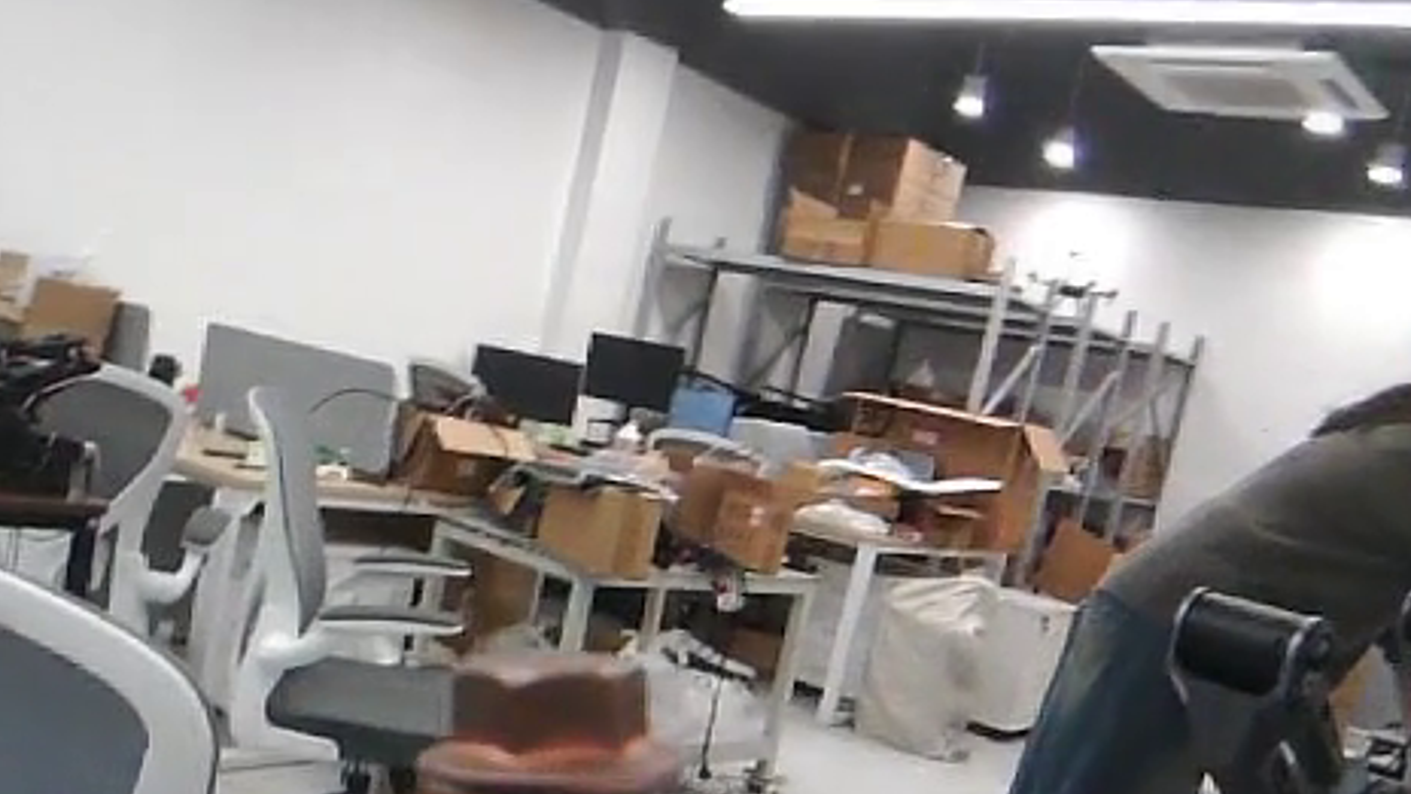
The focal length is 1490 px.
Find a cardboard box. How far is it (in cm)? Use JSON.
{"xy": [603, 533], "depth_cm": 340.1}
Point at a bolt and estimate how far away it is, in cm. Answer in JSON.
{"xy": [548, 740], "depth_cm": 10.8}
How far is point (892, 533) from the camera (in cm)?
516.7
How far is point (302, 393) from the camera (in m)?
3.641
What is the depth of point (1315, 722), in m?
1.105
